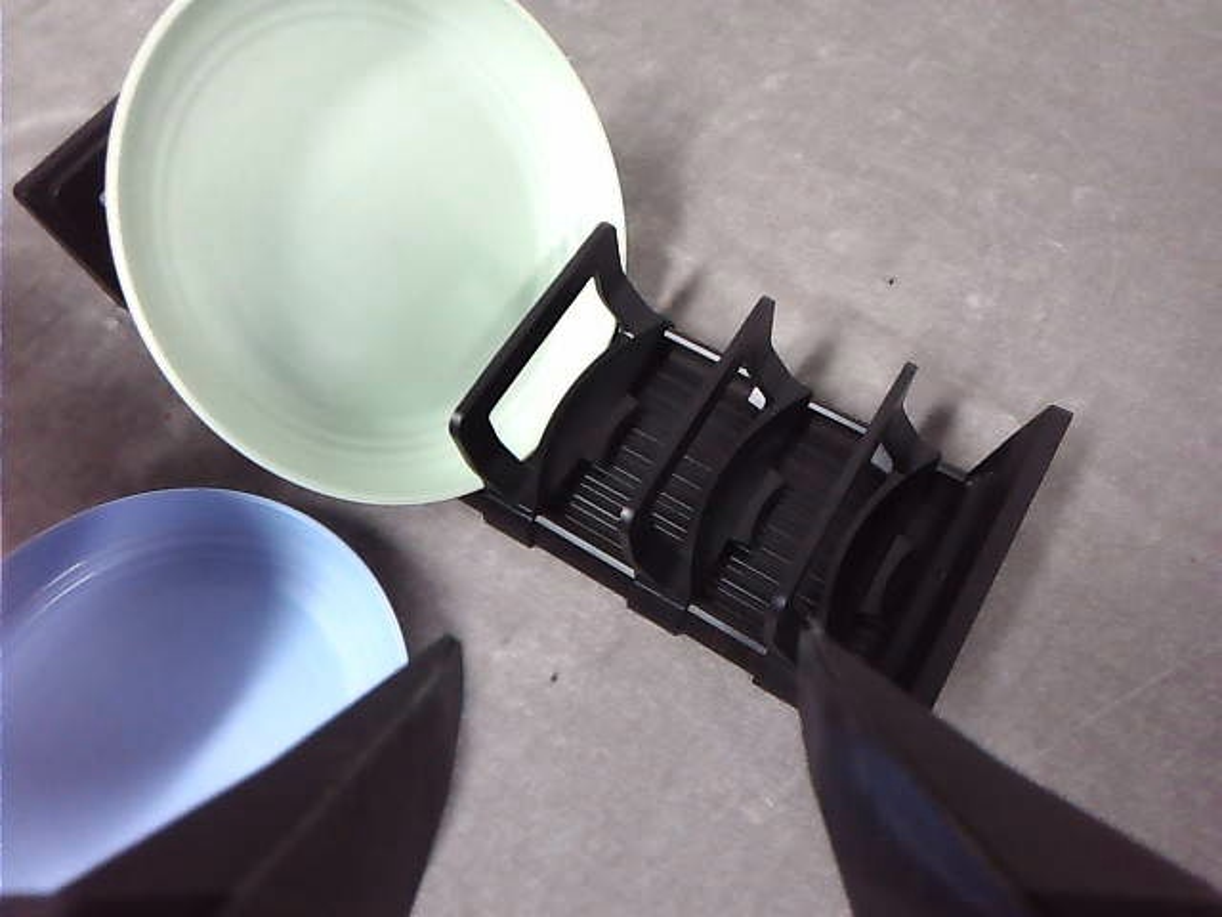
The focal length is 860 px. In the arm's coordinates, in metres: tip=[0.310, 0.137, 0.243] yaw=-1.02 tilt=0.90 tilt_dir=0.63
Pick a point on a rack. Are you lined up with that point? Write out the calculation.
Rack: at (802, 497)
Where the gripper would land, going straight down: (677, 840)
Offset right in the picture ≈ 0.055 m
Offset up in the picture ≈ 0.128 m
Picture right, in the arm's axes = (cos(yaw), sin(yaw)) = (cos(-1.02), sin(-1.02)) = (0.523, -0.852)
Picture up, in the arm's axes = (-sin(yaw), cos(yaw)) = (0.852, 0.523)
Move = offset right · picture right + offset up · picture up = 0.055 · (0.523, -0.852) + 0.128 · (0.852, 0.523) = (0.138, 0.020) m
Goal = tip + move = (0.310, 0.137) + (0.138, 0.020) = (0.448, 0.157) m
Distance to move = √(0.138² + 0.020²) = 0.139 m
Lined up (within 0.02 m)? 0.139 ≥ 0.02, so no
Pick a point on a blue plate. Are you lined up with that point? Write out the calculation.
Blue plate: at (170, 650)
Where the gripper would land, going straight down: (677, 840)
Offset right in the picture ≈ -0.196 m
Offset up in the picture ≈ 0.067 m
Picture right, in the arm's axes = (cos(yaw), sin(yaw)) = (cos(-1.02), sin(-1.02)) = (0.523, -0.852)
Picture up, in the arm's axes = (-sin(yaw), cos(yaw)) = (0.852, 0.523)
Move = offset right · picture right + offset up · picture up = -0.196 · (0.523, -0.852) + 0.067 · (0.852, 0.523) = (-0.045, 0.202) m
Goal = tip + move = (0.310, 0.137) + (-0.045, 0.202) = (0.265, 0.339) m
Distance to move = √((-0.045)² + 0.202²) = 0.207 m
Lined up (within 0.02 m)? 0.207 ≥ 0.02, so no
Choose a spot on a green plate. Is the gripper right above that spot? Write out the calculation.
Green plate: at (356, 230)
Where the gripper would land, going straight down: (677, 840)
Offset right in the picture ≈ -0.114 m
Offset up in the picture ≈ 0.199 m
Picture right, in the arm's axes = (cos(yaw), sin(yaw)) = (cos(-1.02), sin(-1.02)) = (0.523, -0.852)
Picture up, in the arm's axes = (-sin(yaw), cos(yaw)) = (0.852, 0.523)
Move = offset right · picture right + offset up · picture up = -0.114 · (0.523, -0.852) + 0.199 · (0.852, 0.523) = (0.110, 0.201) m
Goal = tip + move = (0.310, 0.137) + (0.110, 0.201) = (0.420, 0.338) m
Distance to move = √(0.110² + 0.201²) = 0.229 m
Lined up (within 0.02 m)? 0.229 ≥ 0.02, so no
